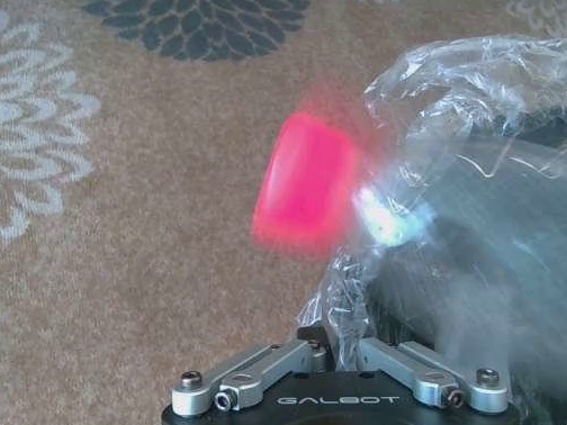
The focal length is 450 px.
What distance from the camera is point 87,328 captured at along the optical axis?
17.34 inches

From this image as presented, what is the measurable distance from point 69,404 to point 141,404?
6.3cm

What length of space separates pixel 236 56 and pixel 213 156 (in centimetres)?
18.9

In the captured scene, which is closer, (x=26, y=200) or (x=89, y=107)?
(x=26, y=200)

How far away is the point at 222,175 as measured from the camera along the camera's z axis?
1.840 ft

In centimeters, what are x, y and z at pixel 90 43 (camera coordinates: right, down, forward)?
(-26.4, -23.2, 62.7)

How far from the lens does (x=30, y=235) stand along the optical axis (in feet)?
1.56

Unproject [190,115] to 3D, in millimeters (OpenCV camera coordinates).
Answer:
(-122, -128, 598)

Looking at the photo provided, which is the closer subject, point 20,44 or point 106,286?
point 106,286

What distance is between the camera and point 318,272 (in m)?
0.52

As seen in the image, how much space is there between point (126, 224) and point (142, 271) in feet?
0.20

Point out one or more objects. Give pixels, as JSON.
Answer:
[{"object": "liner", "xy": [469, 80]}, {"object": "red cap", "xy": [306, 181]}]

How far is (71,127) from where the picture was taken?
0.55 metres

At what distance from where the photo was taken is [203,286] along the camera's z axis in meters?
0.49

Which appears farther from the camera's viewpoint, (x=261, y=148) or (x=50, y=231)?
(x=261, y=148)

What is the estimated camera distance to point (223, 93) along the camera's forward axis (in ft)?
2.06

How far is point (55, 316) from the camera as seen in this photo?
1.446 ft

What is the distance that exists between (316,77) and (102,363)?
490mm
